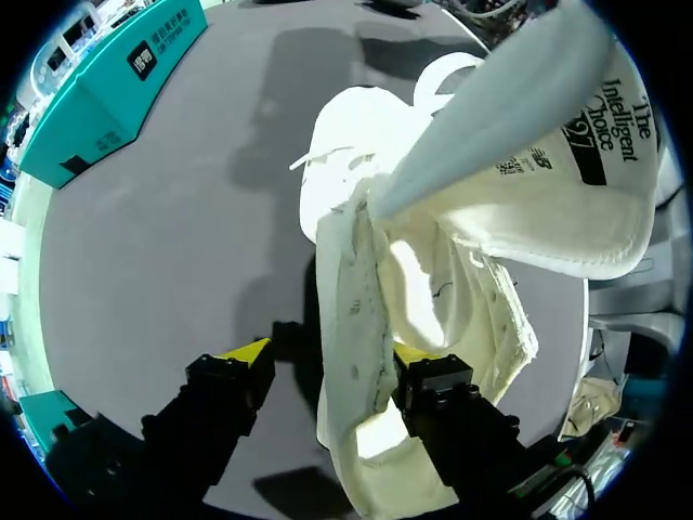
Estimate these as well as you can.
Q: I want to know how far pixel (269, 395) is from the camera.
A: 151 millimeters
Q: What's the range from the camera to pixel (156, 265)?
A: 159 millimeters
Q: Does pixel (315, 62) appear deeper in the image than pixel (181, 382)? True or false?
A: true
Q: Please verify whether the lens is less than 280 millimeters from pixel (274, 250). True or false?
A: true
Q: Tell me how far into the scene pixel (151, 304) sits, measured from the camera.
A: 153 millimeters
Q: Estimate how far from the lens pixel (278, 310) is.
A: 162 millimeters
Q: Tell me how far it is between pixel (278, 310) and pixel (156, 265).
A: 125 millimeters
